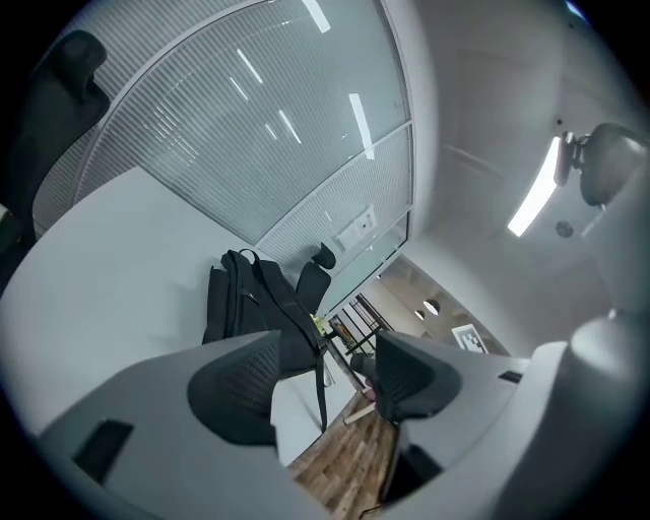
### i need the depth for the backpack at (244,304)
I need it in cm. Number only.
29.4

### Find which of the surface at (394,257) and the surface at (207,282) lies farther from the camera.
surface at (394,257)

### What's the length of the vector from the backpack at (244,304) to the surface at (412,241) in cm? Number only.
285.8

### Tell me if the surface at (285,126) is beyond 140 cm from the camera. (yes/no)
no

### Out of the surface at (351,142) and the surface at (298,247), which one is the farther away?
surface at (298,247)

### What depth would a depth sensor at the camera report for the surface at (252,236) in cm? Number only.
92.8

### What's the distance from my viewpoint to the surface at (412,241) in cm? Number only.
253.4

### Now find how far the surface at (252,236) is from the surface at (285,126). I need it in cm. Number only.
66.5

